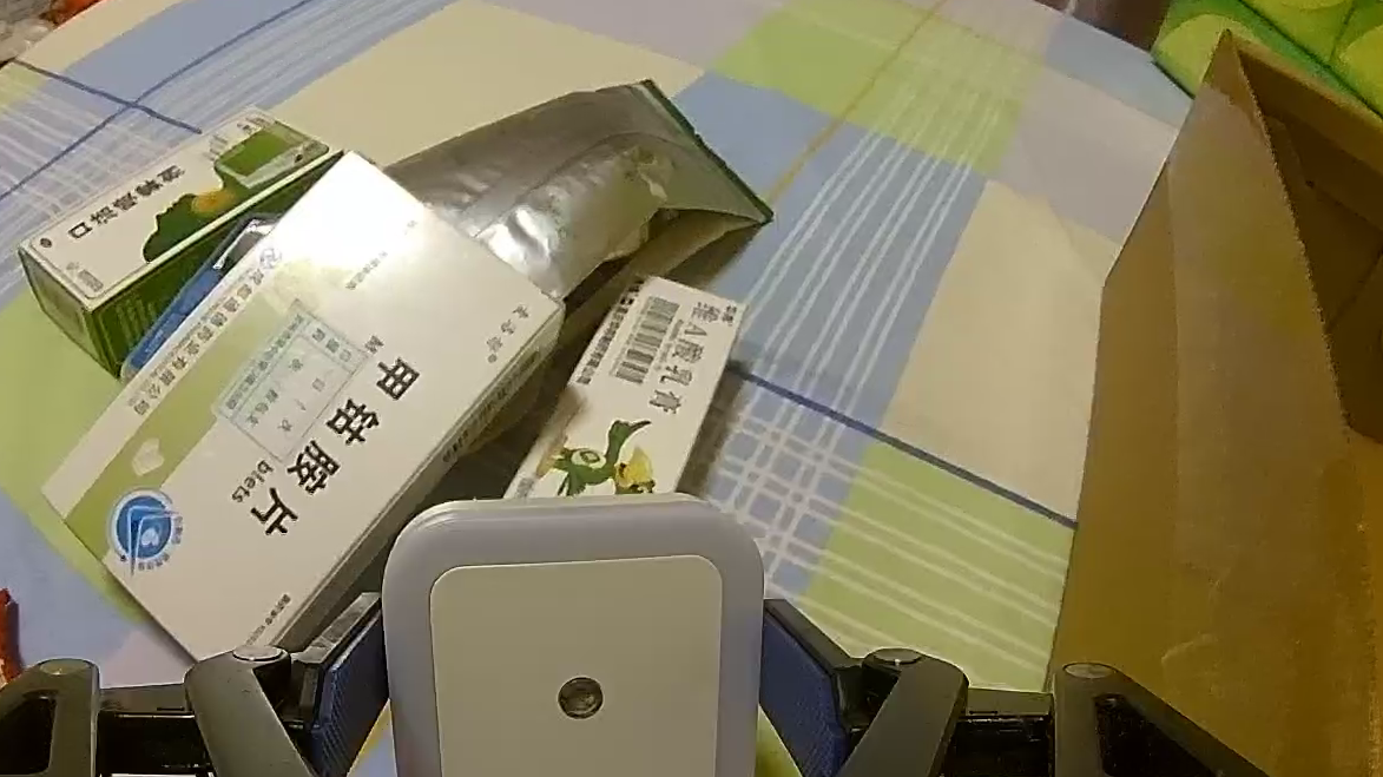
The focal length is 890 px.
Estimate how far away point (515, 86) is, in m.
0.390
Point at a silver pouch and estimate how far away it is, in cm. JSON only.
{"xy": [566, 179], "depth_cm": 26.4}
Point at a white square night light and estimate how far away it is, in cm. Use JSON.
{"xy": [574, 680], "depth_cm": 11.4}
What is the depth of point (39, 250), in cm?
25.9
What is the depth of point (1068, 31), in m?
0.498
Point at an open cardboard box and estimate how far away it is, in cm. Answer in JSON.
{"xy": [1214, 474], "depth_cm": 15.1}
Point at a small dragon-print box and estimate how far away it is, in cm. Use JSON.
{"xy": [637, 392], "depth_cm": 24.2}
